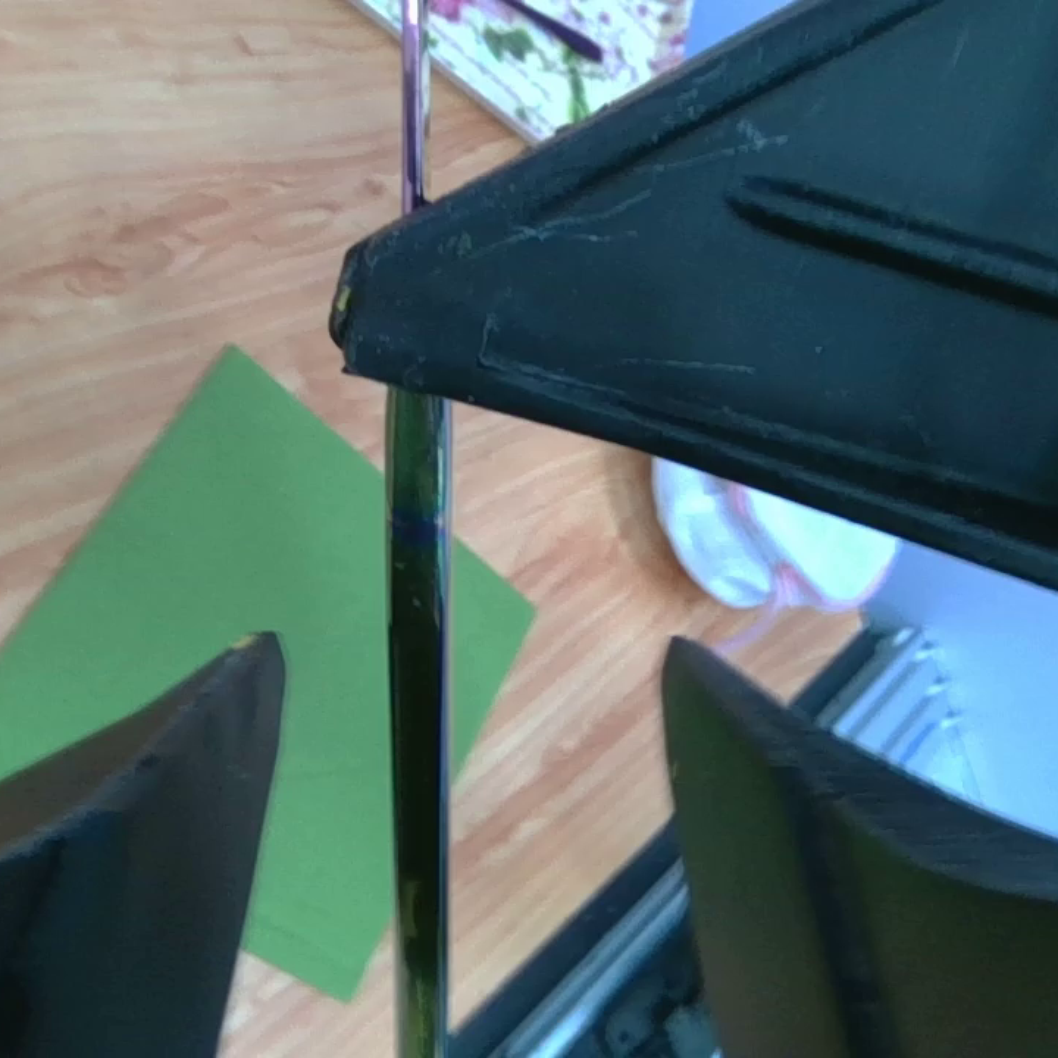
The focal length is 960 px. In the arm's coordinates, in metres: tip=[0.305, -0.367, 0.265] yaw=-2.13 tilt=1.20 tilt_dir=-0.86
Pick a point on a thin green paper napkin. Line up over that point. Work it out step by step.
Thin green paper napkin: at (231, 548)
Where the gripper would land: (471, 659)
Gap right in the image ~ 0.060 m (measured parallel to the ground, though from here the point appears left of the landing spot)
Gap up in the image ~ 0.067 m
Image right, in the arm's axes = (cos(yaw), sin(yaw)) = (cos(-2.13), sin(-2.13)) = (-0.531, -0.848)
Image up, in the arm's axes = (-sin(yaw), cos(yaw)) = (0.848, -0.531)
Move = gap right * image right + gap up * image up = 0.060 * (-0.531, -0.848) + 0.067 * (0.848, -0.531) = (0.025, -0.086) m
Target = tip + move = (0.305, -0.367) + (0.025, -0.086) = (0.330, -0.453) m
Length of the move = sqrt(0.025**2 + (-0.086)**2) = 0.090 m
Lined up before moving (within 0.02 m)? 0.090 >= 0.02, so no
